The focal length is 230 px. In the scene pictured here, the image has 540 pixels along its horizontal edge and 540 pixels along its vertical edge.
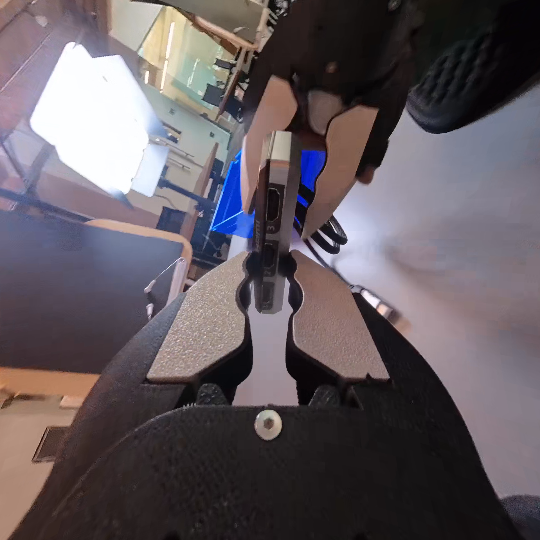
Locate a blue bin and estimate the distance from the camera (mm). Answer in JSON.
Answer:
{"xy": [230, 201], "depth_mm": 637}

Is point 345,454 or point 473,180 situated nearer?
point 345,454

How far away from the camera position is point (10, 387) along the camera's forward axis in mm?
345

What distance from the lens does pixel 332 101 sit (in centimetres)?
15.2

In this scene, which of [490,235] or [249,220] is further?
[249,220]

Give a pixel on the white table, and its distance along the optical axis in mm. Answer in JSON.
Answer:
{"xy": [453, 262], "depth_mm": 193}

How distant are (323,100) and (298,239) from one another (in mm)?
267

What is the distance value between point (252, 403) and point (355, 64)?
434mm

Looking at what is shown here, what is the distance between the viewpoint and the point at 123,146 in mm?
641

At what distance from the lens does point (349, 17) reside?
131 mm

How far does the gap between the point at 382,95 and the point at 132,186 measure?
75.5 centimetres

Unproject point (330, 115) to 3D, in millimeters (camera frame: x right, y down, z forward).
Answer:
(42, -109, 160)

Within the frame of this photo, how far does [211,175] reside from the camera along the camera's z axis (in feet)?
7.094

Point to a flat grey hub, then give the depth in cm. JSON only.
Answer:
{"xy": [277, 180], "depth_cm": 9.1}

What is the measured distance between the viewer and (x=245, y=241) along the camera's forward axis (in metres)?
0.650

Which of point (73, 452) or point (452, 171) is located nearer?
point (73, 452)

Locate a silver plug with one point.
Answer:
(380, 304)

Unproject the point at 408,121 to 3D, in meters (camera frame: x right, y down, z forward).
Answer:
(0.170, -0.183, 0.279)

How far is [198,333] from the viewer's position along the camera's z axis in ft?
0.250

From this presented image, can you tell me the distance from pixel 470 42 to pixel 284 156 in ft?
0.938

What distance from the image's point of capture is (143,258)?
0.484m
